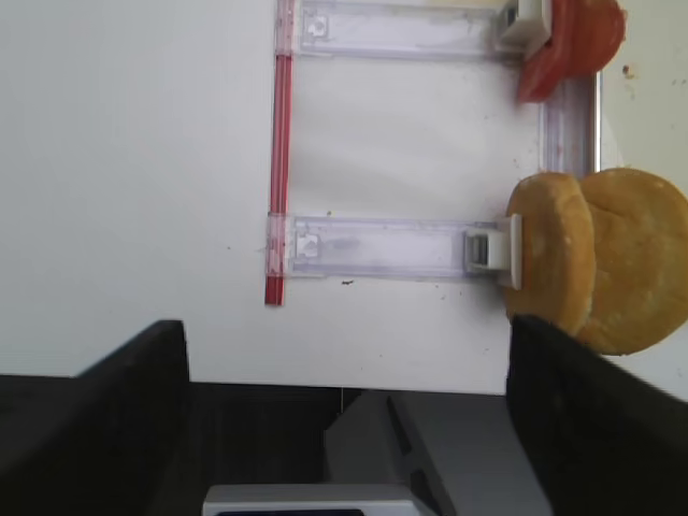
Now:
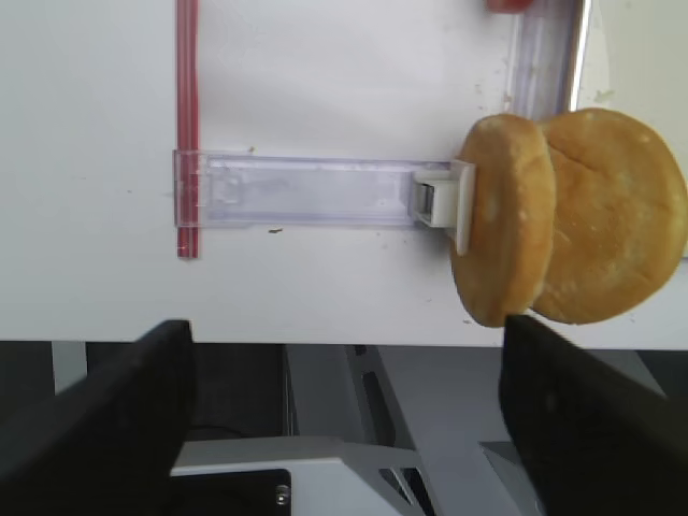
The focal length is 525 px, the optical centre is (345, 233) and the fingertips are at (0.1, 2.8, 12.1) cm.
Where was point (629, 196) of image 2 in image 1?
[655, 232]
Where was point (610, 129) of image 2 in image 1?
[630, 181]
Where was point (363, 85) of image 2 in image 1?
[421, 160]
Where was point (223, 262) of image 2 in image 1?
[302, 310]
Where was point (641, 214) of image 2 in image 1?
[667, 246]
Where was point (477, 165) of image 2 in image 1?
[523, 215]
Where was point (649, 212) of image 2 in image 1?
[674, 243]
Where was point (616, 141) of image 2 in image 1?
[637, 190]
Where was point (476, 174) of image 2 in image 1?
[522, 223]
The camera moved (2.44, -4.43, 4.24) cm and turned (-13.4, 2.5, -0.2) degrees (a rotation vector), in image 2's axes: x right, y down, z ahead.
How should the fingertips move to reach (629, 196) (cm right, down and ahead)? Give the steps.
In image 1: (655, 232)
Lens distortion: small
With the camera's turn undone = (655, 232) rotated by (13.4, -2.5, 0.2) degrees = (633, 110)
Shift in y = 110 − 196 = -86 px
Pixels from centre = 110 − 233 = -123 px
Depth = (focal length × move down − pixels from centre × move ahead) / shift = (525 × (-4.43) − (-123) × 4.24) / (-86) = (-2325.75 − (-521.52)) / (-86) = -1804.23 / (-86) = 21.0 cm
Right of the camera ≈ 11.2 cm
Down from the camera ≈ -1.5 cm
Offset = (right, down, depth) − fingertips = (11.2, -1.5, 21.0) − (0.1, 2.8, 12.1) = (11.1, -4.3, 8.9) cm
Is that point where the fingertips would close? no
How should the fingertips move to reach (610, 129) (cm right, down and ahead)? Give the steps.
In image 1: (630, 181)
Lens distortion: small
With the camera's turn undone = (630, 181) rotated by (13.4, -2.5, 0.2) degrees = (615, 55)
Shift in y = 55 − 129 = -74 px
Pixels from centre = 55 − 233 = -178 px
Depth = (focal length × move down − pixels from centre × move ahead) / shift = (525 × (-4.43) − (-178) × 4.24) / (-74) = (-2325.75 − (-754.72)) / (-74) = -1571.03 / (-74) = 21.2 cm
Right of the camera = (x − centre x) × depth / focal length = (610 − 345) × 21.2 / 525 = 10.7 cm
Down from the camera = (y − centre y) × depth / focal length = (129 − 233) × 21.2 / 525 = -4.2 cm
Offset = (right, down, depth) − fingertips = (10.7, -4.2, 21.2) − (0.1, 2.8, 12.1) = (10.6, -7.0, 9.1) cm
Is that point where the fingertips would close? no
